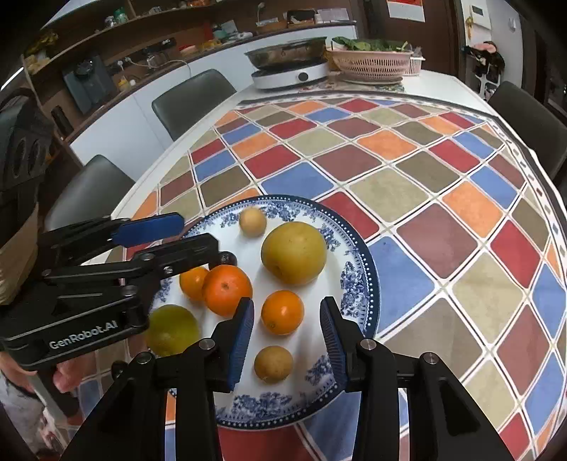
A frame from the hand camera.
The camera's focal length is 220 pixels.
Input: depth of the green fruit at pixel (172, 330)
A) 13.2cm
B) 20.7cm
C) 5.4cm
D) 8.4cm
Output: A
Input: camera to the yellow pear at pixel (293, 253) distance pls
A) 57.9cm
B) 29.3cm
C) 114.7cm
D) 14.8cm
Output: D
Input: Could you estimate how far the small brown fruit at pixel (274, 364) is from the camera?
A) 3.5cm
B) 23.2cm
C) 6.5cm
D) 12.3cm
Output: D
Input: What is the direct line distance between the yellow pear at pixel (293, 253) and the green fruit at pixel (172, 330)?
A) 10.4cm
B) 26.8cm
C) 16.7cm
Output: A
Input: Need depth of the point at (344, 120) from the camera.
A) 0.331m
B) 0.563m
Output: A
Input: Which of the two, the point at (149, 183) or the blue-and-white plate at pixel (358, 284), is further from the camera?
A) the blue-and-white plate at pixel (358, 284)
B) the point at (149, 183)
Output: B
